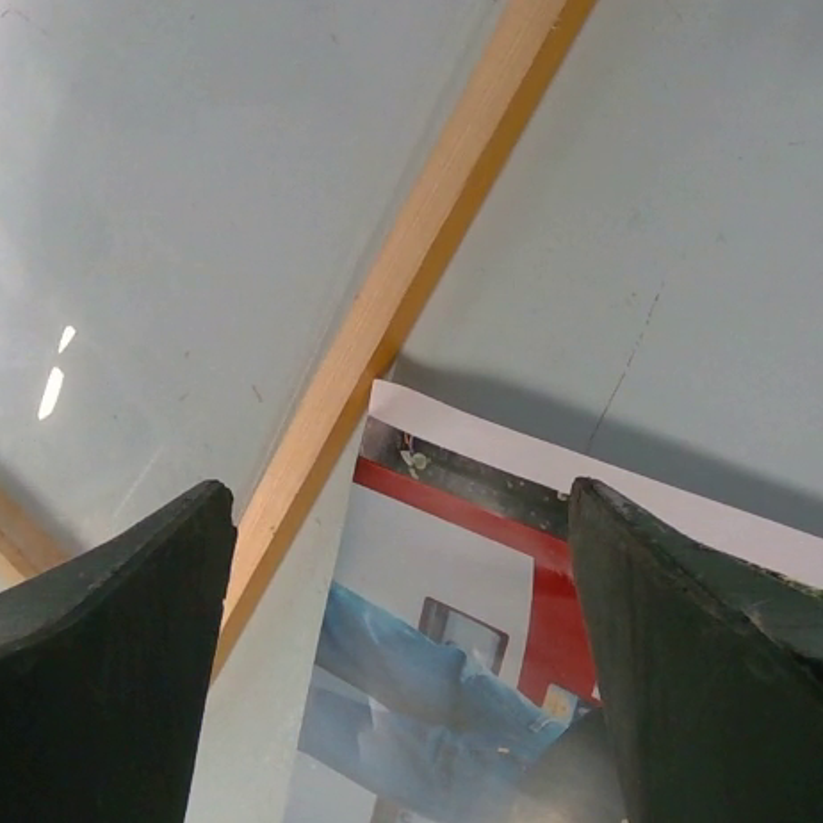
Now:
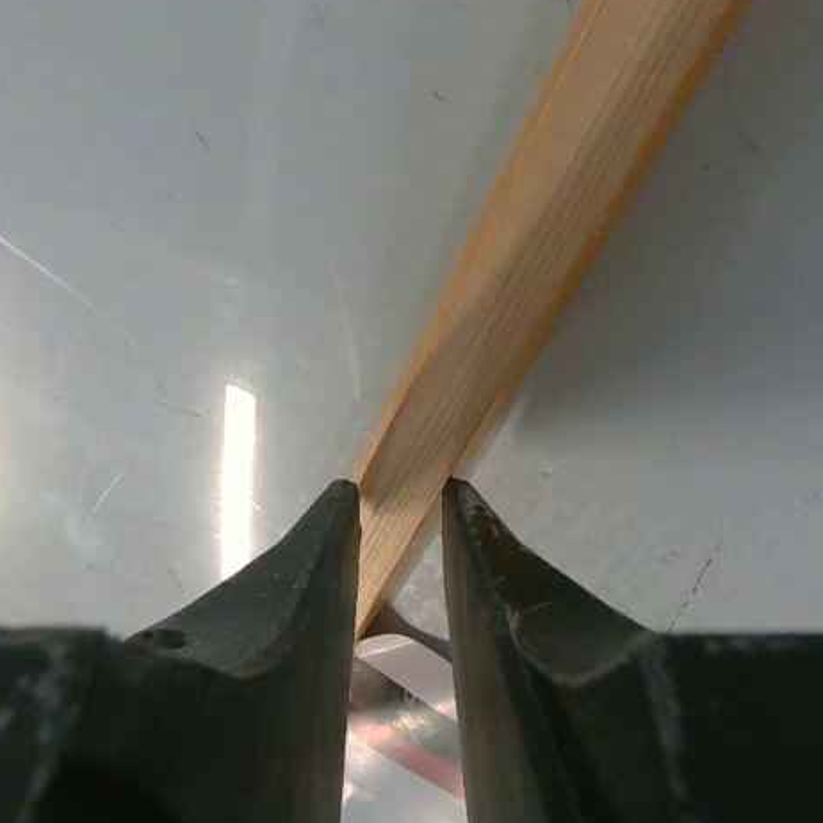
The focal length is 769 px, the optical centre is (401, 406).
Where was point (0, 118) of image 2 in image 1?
[181, 34]
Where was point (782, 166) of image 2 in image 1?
[692, 22]
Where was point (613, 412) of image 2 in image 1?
[592, 194]
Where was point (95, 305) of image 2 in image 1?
[227, 166]
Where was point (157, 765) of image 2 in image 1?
on the gripper
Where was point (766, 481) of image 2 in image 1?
[689, 229]
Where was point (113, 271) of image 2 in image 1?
[247, 137]
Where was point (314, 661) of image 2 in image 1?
on the gripper
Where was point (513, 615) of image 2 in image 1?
on the gripper
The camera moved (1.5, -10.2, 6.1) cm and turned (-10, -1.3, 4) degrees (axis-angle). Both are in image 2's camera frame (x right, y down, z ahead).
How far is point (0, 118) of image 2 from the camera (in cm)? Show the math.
Same point in image 1: (181, 34)
Lens distortion: small
With the camera's turn undone = (181, 34) rotated by (10, 1.3, -4) degrees = (144, -127)
Parallax in y = -127 − 118 = -245 px
Pixels from centre = -127 − 406 = -533 px
Depth = (focal length × move down − pixels from centre × move ahead) / parallax = (769 × (-10.2) − (-533) × 6.1) / (-245) = (-7843.8 − (-3251.3)) / (-245) = -4592.5 / (-245) = 18.7 cm
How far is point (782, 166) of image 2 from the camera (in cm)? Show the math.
Same point in image 1: (692, 22)
Lens distortion: small
With the camera's turn undone = (692, 22) rotated by (10, 1.3, -4) degrees = (711, -192)
Parallax in y = -192 − 166 = -358 px
Pixels from centre = -192 − 406 = -598 px
Depth = (focal length × move down − pixels from centre × move ahead) / parallax = (769 × (-10.2) − (-598) × 6.1) / (-358) = (-7843.8 − (-3647.8)) / (-358) = -4196 / (-358) = 11.7 cm
